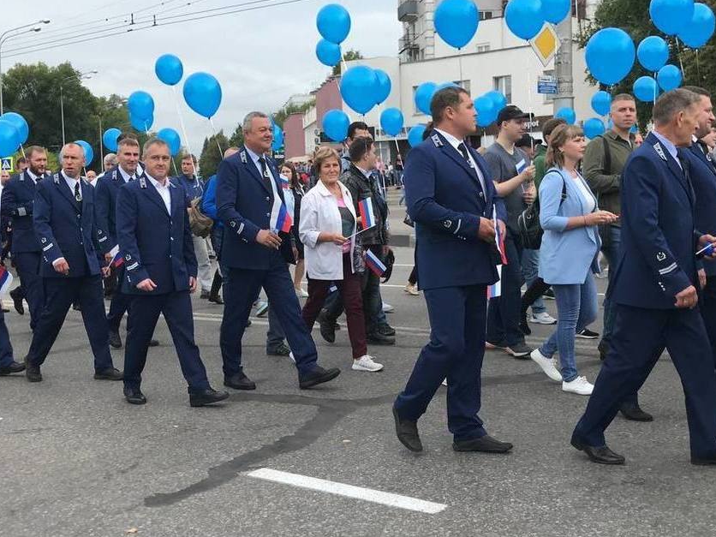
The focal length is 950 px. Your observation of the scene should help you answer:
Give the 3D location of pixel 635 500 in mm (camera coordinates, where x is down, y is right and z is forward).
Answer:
(1033, 1237, 4215)

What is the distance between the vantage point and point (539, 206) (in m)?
6.51

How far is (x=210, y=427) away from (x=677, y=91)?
3275 millimetres

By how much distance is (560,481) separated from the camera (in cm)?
450

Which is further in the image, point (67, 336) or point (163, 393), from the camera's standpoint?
point (67, 336)

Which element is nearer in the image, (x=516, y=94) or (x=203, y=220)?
(x=203, y=220)

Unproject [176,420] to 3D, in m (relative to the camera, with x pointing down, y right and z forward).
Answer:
(0.96, -1.15, 5.97)

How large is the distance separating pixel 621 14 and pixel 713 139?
34515 millimetres

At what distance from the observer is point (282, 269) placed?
6.88 meters

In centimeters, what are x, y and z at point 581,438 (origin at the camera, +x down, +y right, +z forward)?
(86, 113, 478)

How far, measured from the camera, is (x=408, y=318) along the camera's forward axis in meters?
9.92

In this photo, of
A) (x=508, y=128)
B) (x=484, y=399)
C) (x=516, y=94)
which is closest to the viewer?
(x=484, y=399)

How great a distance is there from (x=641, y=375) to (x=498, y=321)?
3.19 meters

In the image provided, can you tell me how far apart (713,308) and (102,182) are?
14.7 feet

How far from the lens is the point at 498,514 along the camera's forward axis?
409 cm

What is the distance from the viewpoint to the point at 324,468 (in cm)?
484

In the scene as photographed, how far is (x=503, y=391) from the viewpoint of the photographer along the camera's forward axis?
6.45 m

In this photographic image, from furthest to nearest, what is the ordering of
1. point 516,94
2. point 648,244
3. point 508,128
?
point 516,94, point 508,128, point 648,244

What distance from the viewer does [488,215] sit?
16.6 feet

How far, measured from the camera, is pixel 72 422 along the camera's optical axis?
6016mm

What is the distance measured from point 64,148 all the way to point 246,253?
1.94 meters

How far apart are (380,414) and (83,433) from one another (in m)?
1.82
